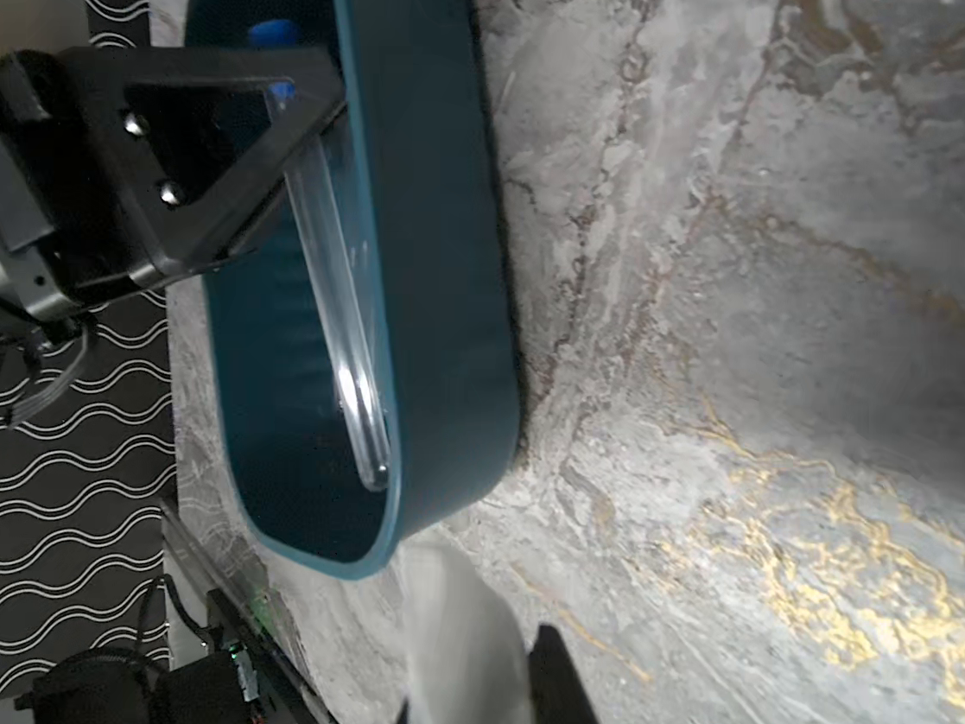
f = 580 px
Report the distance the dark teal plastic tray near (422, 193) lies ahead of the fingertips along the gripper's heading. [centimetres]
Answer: 12
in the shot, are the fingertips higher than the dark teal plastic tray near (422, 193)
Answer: no
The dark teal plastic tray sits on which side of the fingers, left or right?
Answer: left
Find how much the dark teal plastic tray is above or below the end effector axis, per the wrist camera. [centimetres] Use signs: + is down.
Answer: -4
